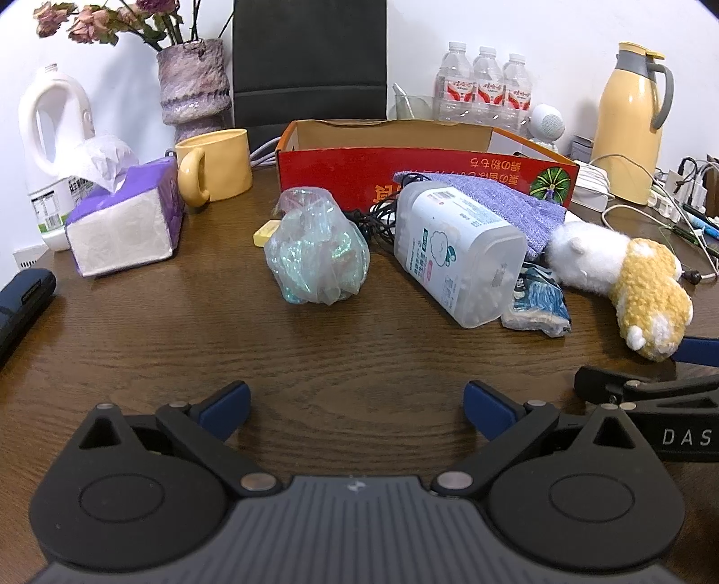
- Seen from the wrist camera, is moving the crinkled plastic bag located at [317, 254] toward the toppled cotton-swab jar located at [454, 252] a move to the right or to the left?
- Right
- Suppose the fingers open to 100 millimeters. Is the crinkled plastic bag located at [317, 254] narrow enough to slip between them? Yes or no?
- Yes
